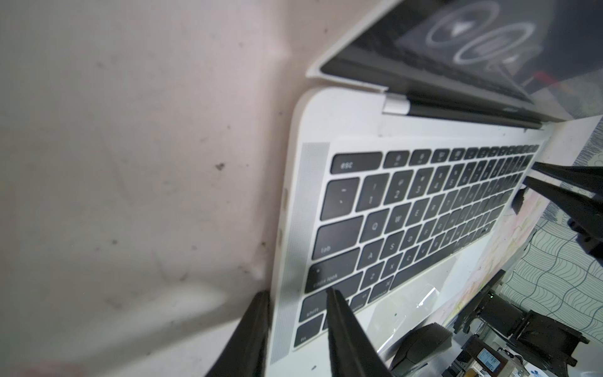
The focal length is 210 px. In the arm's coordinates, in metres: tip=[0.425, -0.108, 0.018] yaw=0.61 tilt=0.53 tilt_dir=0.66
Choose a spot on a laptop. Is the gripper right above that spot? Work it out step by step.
Laptop: pixel (417, 142)
Spot straight below the gripper: (297, 303)
Offset right in the image ≈ 0.057 m
Offset up in the image ≈ 0.062 m
Image right, in the arm's axes = (cos(yaw), sin(yaw)) = (cos(0.61), sin(0.61)) = (0.820, 0.573)
Image up, in the arm's axes = (-sin(yaw), cos(yaw)) = (-0.573, 0.820)
Move = offset right × image right + offset up × image up = 0.057 × (0.820, 0.573) + 0.062 × (-0.573, 0.820) = (0.011, 0.084) m
Target = tip + move = (0.425, -0.108) + (0.011, 0.084) = (0.436, -0.024) m
Length of the move = √(0.011² + 0.084²) = 0.085 m
Lined up (within 0.02 m)? 0.085 ≥ 0.02, so no
